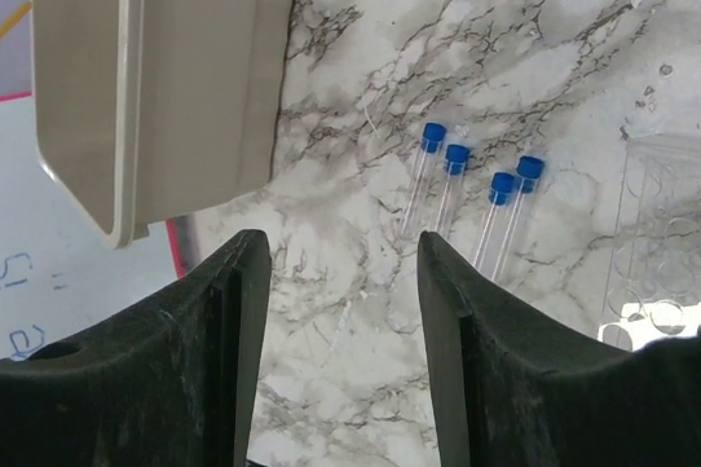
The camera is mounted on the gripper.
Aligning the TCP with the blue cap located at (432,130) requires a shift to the right.
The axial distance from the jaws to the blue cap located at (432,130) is 16.5 cm.
